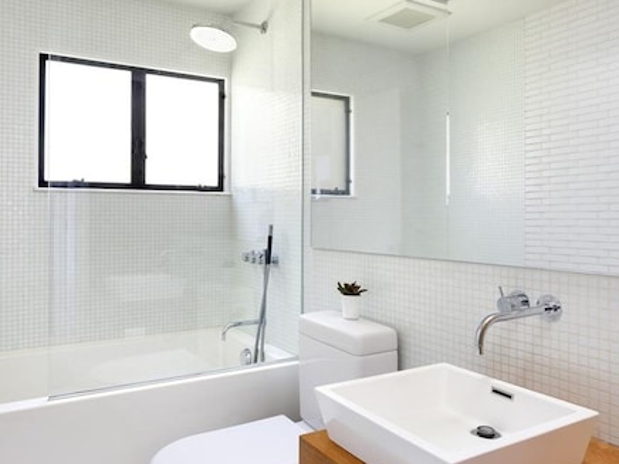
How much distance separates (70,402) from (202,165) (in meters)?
1.34

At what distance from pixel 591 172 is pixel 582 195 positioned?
58 millimetres

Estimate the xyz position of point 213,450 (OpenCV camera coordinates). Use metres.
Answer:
(-0.33, 0.74, 1.61)

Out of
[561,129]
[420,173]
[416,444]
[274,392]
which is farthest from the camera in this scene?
[274,392]

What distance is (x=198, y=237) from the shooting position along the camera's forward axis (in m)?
2.55

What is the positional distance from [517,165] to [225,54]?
176cm

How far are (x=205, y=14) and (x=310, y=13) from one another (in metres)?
0.58

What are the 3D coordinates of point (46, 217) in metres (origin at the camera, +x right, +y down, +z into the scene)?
(-1.48, -0.08, 2.66)

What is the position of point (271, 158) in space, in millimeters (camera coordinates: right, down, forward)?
(-205, -394, 2579)

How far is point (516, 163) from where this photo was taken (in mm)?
1384

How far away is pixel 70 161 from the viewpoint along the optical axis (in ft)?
7.22

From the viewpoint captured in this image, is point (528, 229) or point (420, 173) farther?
point (420, 173)

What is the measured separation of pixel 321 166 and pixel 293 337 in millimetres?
882

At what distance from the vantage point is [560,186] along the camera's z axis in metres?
1.27

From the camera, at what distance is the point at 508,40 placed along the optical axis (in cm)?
142

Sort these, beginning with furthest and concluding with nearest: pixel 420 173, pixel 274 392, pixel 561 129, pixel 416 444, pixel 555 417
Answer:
1. pixel 274 392
2. pixel 420 173
3. pixel 561 129
4. pixel 555 417
5. pixel 416 444

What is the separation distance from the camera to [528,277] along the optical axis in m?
1.33

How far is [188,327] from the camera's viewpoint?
248 centimetres

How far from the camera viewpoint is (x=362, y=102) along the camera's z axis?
208cm

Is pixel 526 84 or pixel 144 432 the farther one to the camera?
pixel 144 432

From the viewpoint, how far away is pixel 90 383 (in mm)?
2002

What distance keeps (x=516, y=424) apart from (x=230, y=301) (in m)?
1.72

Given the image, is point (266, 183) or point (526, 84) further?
point (266, 183)
